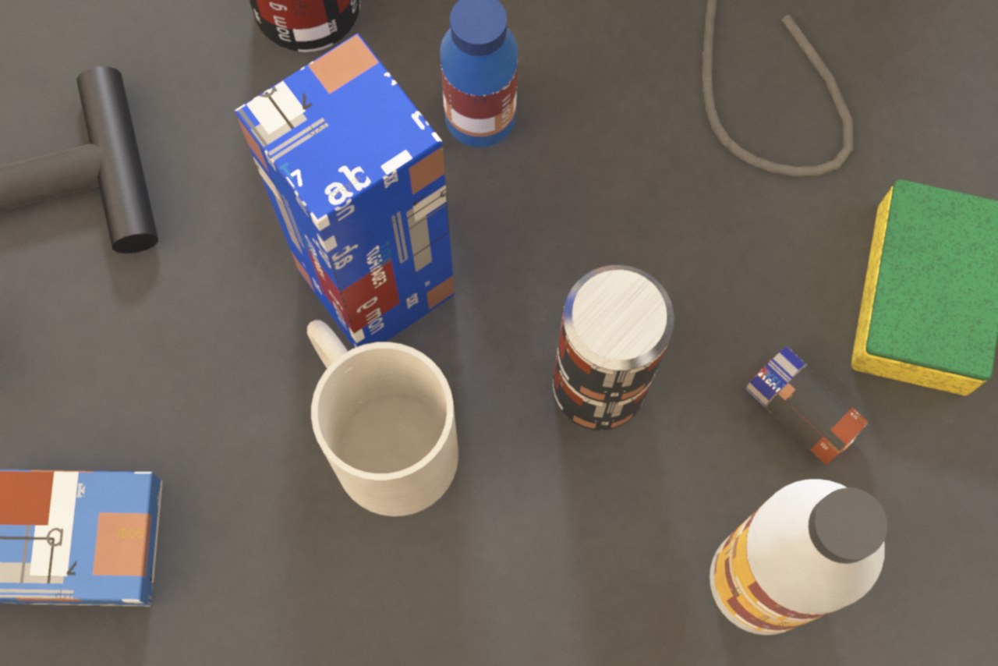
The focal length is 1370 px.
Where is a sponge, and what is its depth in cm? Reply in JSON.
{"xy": [931, 290], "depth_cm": 75.6}
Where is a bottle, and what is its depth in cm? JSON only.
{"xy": [479, 73], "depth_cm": 74.0}
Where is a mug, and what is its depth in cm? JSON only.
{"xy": [384, 423], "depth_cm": 76.8}
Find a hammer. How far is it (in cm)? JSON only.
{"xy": [93, 166], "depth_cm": 79.2}
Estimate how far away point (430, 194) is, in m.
0.639
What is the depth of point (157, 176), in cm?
81.6
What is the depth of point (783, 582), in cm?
60.8
